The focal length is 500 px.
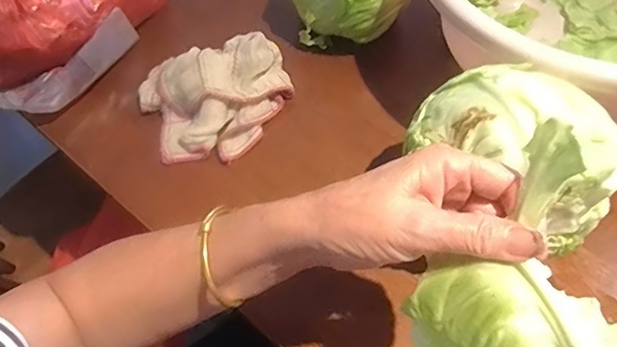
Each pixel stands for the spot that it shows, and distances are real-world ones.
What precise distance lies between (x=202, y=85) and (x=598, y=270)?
37.6 centimetres

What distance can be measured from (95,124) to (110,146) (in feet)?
0.09

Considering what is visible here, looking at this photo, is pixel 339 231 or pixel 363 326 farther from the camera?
pixel 363 326

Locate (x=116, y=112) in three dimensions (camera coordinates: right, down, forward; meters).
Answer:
(-0.221, -0.071, 0.574)

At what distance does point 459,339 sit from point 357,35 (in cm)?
35.4

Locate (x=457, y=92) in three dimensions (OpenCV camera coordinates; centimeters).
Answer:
(10.4, -5.7, 35.4)

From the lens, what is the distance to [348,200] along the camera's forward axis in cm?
25.7

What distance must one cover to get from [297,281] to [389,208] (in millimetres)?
184

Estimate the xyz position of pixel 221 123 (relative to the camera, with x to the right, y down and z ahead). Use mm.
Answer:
(-87, -50, 499)

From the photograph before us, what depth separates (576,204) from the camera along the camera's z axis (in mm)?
335

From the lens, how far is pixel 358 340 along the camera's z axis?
0.39 meters

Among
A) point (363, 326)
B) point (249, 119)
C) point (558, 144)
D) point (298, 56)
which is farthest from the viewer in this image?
point (298, 56)

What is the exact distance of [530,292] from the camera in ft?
0.79

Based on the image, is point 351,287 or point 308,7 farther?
point 308,7

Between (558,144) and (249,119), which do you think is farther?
(249,119)

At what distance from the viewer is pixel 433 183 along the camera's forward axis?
0.855ft

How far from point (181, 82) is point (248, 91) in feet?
0.22

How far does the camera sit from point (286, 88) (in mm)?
507

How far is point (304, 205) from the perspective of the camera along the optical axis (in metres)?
0.27

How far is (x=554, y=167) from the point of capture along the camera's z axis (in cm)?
24.2

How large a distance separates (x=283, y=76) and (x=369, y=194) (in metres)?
0.28

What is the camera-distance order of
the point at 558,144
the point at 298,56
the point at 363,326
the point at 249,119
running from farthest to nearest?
the point at 298,56, the point at 249,119, the point at 363,326, the point at 558,144

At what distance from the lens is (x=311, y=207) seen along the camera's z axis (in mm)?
267
